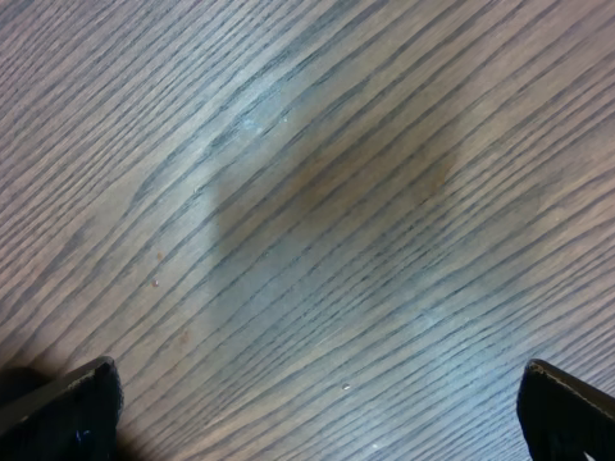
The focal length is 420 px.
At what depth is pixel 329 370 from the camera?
0.694ft

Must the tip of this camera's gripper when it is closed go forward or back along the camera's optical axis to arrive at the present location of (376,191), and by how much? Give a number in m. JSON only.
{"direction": "forward", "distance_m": 0.093}

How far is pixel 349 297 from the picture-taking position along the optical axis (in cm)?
20.1

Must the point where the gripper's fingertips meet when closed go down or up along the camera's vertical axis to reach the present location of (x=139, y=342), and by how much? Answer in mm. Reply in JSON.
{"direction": "down", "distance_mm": 22}

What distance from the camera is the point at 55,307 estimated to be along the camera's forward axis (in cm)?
20.7

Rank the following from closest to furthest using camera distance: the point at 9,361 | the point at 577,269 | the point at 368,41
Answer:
the point at 368,41 → the point at 577,269 → the point at 9,361

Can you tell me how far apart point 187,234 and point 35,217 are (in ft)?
0.234

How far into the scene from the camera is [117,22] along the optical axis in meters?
0.174

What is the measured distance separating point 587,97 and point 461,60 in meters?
0.058

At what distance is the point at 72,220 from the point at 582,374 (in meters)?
0.263

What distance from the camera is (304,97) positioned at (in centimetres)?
17.9

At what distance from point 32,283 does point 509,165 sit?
23.2cm

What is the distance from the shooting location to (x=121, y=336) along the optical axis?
0.210 meters

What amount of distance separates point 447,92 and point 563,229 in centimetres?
8.5

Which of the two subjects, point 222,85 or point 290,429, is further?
point 290,429

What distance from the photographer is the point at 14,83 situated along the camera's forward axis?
0.181m

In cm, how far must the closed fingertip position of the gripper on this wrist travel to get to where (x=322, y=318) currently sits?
11.0

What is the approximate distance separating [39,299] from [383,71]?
0.195 meters

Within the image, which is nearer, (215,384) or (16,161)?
(16,161)

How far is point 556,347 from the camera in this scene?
20.5 cm

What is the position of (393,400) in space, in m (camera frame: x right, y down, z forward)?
(0.045, 0.088, 0.215)

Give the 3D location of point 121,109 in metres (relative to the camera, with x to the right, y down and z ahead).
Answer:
(-0.081, -0.053, 0.182)

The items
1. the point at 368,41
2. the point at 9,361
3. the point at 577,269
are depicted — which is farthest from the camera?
the point at 9,361

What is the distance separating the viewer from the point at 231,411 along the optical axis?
219 millimetres

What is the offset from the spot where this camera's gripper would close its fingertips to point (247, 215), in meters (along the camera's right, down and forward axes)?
(-0.029, -0.041, 0.098)

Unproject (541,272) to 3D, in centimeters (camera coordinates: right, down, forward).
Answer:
(11.2, 2.0, 19.6)

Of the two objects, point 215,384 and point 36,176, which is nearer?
point 36,176
